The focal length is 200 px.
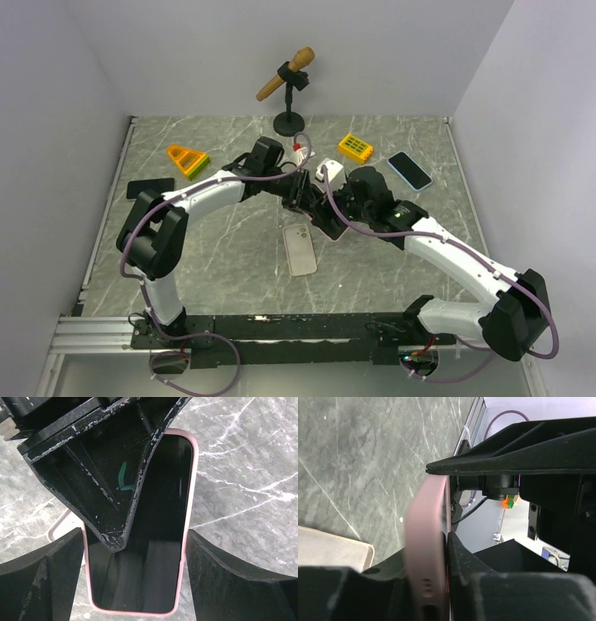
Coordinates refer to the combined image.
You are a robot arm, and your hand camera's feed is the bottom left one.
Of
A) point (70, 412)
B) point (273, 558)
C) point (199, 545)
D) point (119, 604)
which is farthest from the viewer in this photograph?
point (273, 558)

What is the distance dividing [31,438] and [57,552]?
5.5cm

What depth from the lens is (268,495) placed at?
0.325m

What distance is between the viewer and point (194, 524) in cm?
31.6

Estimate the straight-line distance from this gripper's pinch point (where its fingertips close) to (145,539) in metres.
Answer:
0.009

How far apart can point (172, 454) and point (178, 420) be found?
228mm

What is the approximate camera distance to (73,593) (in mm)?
122

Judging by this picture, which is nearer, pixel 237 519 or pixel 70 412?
pixel 70 412

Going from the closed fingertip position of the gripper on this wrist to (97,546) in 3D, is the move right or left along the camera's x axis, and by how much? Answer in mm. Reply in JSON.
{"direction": "left", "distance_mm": 29}

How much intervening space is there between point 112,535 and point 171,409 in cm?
8.1

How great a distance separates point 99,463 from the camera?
0.108 meters

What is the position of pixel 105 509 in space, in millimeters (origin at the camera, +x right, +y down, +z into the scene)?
(-26, 0, 121)

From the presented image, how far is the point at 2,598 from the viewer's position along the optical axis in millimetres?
60

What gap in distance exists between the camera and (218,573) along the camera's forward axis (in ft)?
0.267

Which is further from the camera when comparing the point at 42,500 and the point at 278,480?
the point at 278,480

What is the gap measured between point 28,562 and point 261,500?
0.334 meters

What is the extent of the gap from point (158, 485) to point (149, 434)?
4.5 centimetres

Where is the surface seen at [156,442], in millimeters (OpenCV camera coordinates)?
(3, -32, 96)

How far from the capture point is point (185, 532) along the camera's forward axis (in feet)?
0.482

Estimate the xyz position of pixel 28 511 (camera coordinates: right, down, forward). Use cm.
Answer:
(-18.6, 0.3, 30.3)

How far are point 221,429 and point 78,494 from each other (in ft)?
0.958

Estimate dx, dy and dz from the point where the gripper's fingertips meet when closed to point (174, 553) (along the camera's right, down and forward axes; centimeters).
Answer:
(3.0, 1.6, 0.5)

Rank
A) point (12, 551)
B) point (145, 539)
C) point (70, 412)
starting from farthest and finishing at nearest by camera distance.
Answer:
point (12, 551) → point (145, 539) → point (70, 412)

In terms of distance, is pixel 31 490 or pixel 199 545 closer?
pixel 199 545

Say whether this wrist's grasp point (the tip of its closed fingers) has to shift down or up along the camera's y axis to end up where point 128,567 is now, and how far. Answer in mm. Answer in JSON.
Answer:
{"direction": "down", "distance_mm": 29}

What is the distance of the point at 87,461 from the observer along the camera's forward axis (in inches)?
4.14

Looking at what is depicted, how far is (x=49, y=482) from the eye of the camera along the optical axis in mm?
105
